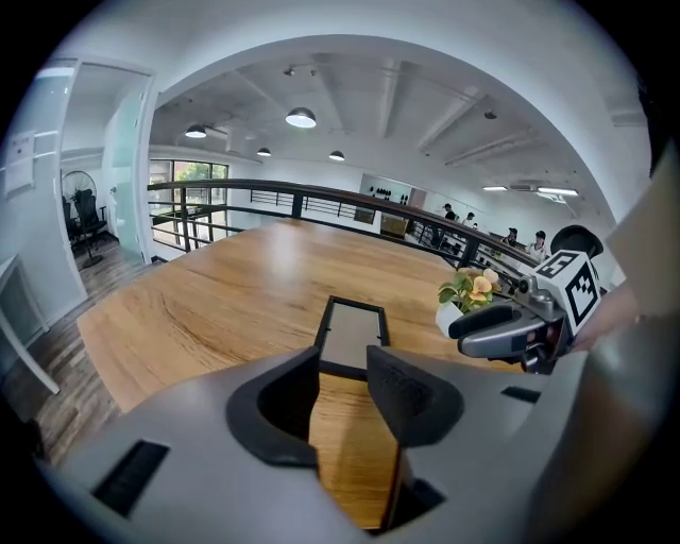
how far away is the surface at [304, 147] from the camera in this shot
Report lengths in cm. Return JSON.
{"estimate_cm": 465.1}
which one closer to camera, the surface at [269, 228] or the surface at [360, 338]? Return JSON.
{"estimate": "surface at [360, 338]"}
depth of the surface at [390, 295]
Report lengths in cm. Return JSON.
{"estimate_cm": 38.2}
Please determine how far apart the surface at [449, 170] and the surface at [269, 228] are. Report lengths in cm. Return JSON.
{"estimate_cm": 625.9}
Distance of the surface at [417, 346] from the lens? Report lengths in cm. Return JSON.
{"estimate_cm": 24.9}
